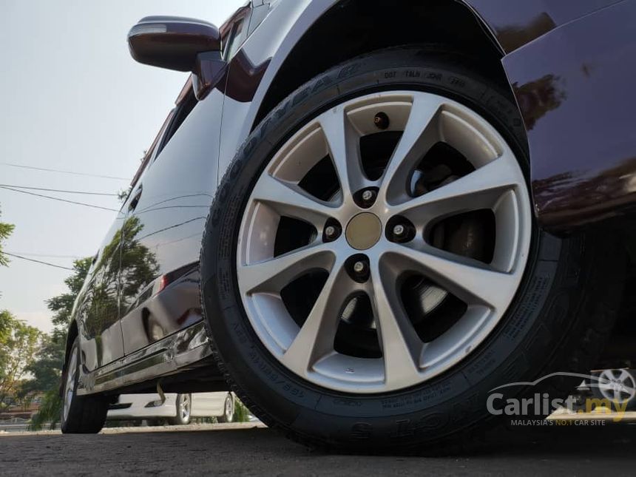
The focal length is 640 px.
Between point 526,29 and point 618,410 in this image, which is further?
point 618,410

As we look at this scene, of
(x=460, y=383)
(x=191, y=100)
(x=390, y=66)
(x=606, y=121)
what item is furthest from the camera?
(x=191, y=100)

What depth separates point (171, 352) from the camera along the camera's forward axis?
2.31 m

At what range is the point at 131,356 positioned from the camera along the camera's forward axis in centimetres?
282

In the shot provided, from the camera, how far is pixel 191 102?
311 centimetres

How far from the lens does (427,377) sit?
1.40 metres

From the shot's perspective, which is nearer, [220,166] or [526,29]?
[526,29]

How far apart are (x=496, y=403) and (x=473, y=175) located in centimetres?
51

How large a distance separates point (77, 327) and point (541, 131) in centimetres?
383

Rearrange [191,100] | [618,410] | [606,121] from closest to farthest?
[606,121] < [191,100] < [618,410]

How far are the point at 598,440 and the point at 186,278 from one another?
5.00 ft

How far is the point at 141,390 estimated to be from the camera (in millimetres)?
3502

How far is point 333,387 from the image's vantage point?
150 cm

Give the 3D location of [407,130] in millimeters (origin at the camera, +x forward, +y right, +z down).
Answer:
(1591, 222, -270)

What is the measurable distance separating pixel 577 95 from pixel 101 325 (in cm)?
285

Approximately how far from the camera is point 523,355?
128cm

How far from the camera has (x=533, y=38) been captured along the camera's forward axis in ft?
4.17

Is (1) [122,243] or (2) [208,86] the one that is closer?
(2) [208,86]

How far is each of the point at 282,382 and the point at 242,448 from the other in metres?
0.50

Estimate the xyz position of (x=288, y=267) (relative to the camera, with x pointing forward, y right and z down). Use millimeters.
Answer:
(1699, -80, 77)

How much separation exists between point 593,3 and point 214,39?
162 centimetres

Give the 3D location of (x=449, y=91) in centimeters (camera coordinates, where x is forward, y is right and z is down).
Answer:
(152, 31, -35)

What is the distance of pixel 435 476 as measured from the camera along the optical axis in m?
1.17
